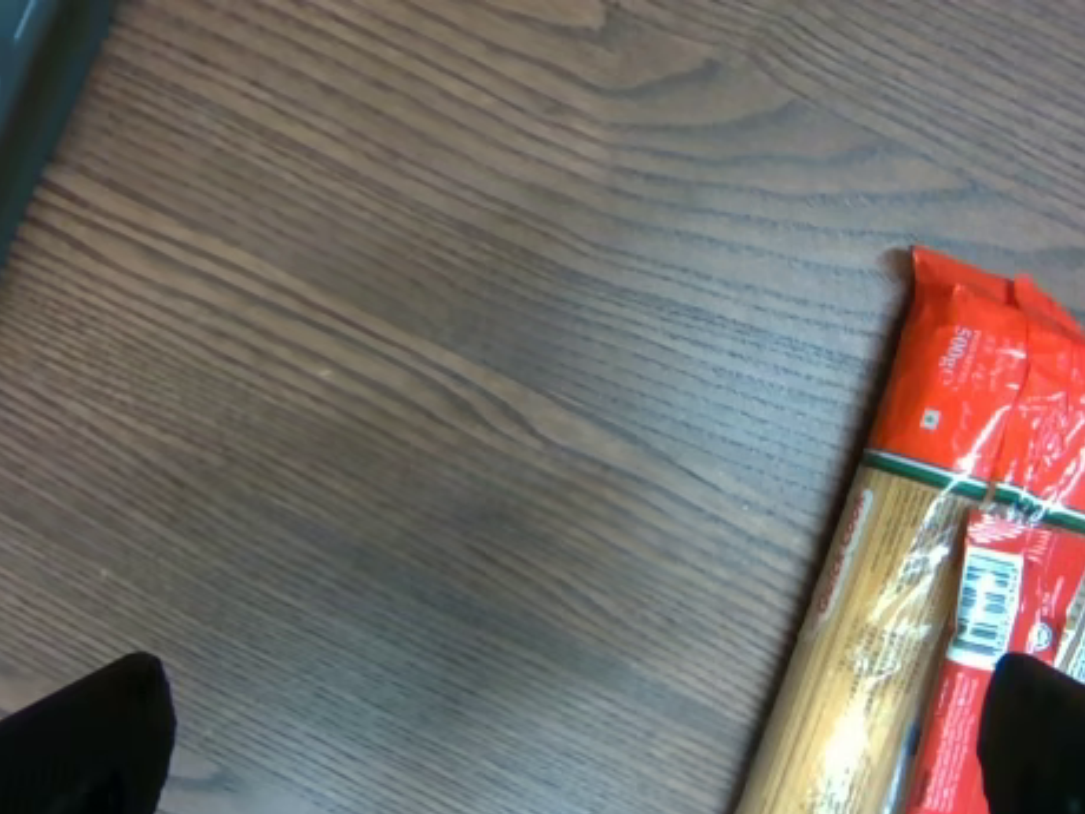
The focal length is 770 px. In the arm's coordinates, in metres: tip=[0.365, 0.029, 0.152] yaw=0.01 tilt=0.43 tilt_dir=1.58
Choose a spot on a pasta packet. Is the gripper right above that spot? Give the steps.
Pasta packet: pixel (1020, 416)
Going straight down, the gripper lands at: (562, 518)
Gap right in the picture ~ 0.129 m
Gap up in the picture ~ 0.036 m
Picture right, in the arm's axes = (cos(yaw), sin(yaw)) = (cos(0.01), sin(0.01)) = (1.000, 0.010)
Picture up, in the arm's axes = (-sin(yaw), cos(yaw)) = (-0.010, 1.000)
Move = gap right * picture right + gap up * picture up = 0.129 * (1.000, 0.010) + 0.036 * (-0.010, 1.000) = (0.129, 0.037) m
Target = tip + move = (0.365, 0.029) + (0.129, 0.037) = (0.494, 0.066) m
Length of the move = sqrt(0.129**2 + 0.037**2) = 0.134 m
Lined up (within 0.02 m)? 0.134 >= 0.02, so no
